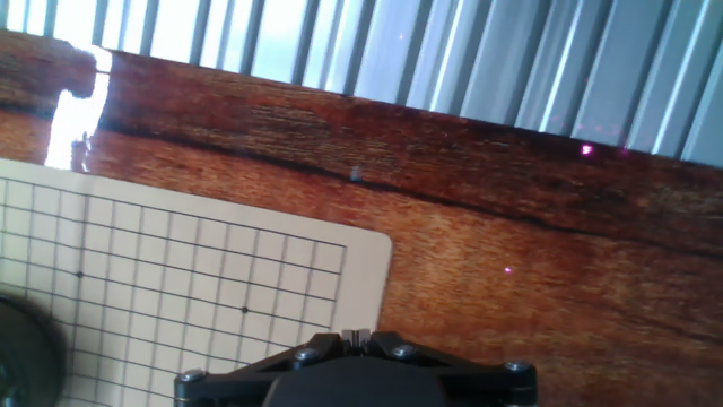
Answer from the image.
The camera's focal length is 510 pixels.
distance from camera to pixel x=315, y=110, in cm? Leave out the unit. 38.3
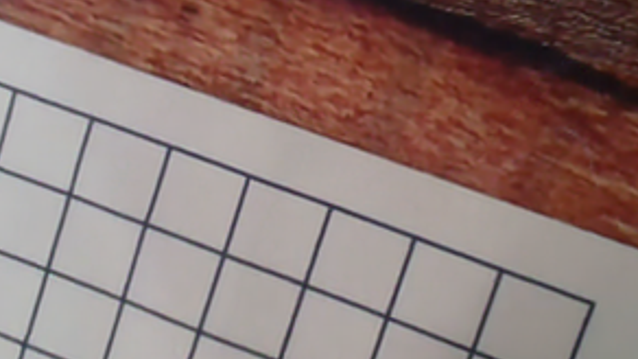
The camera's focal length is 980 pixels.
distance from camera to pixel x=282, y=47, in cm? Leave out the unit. 26.1
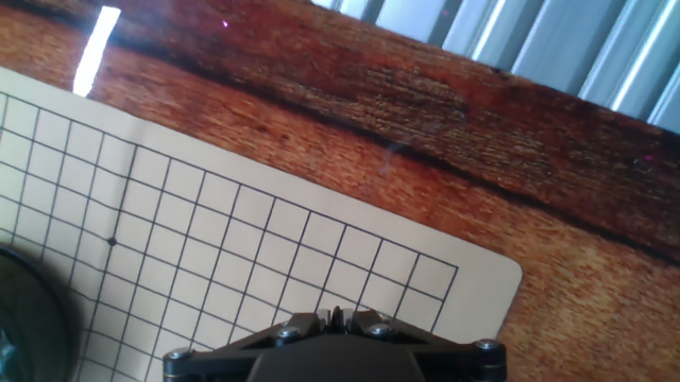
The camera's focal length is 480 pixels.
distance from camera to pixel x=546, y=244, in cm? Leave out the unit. 27.7
